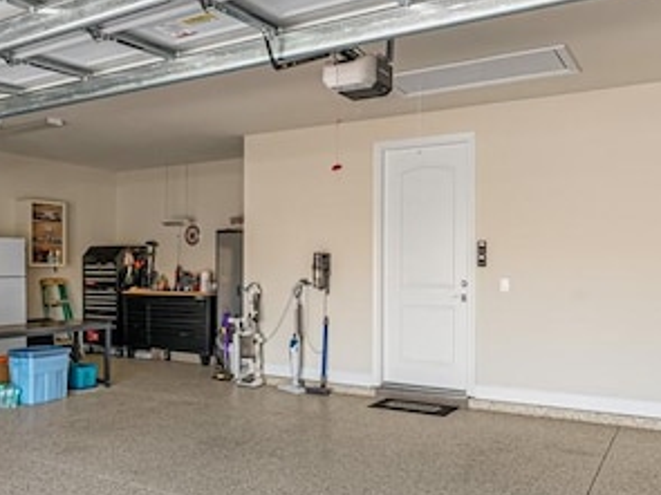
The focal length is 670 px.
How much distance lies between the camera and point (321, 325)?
22.8 feet

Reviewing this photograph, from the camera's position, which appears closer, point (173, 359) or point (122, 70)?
point (122, 70)

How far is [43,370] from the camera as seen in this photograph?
6052 mm

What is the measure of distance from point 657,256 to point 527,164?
4.19 feet

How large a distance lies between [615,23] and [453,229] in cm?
264

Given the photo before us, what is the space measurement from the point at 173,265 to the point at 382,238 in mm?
3911

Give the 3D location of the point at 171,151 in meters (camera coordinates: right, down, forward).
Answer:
(-1.97, -1.17, 8.05)

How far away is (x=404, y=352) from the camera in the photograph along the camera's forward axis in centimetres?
659

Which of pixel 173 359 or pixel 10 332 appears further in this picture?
pixel 173 359

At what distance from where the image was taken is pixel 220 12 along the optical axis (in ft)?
10.2

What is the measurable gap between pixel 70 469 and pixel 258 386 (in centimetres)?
313

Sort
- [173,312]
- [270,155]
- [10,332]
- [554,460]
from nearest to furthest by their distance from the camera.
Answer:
[554,460]
[10,332]
[270,155]
[173,312]

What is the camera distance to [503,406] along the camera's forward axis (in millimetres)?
6025

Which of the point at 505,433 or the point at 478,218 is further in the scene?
the point at 478,218

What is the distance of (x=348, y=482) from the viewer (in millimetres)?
3966

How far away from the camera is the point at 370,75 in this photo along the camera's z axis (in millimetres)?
3447

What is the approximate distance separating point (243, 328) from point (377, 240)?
5.98ft

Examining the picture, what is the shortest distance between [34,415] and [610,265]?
4.99 m

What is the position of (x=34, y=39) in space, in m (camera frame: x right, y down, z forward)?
(-1.44, -1.01, 3.16)

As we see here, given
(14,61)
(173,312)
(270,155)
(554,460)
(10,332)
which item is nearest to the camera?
(14,61)

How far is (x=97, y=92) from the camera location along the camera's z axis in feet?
13.6

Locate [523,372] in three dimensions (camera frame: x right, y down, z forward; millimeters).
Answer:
(1665, 1110, 5982)

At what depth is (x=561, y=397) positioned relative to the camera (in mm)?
5818
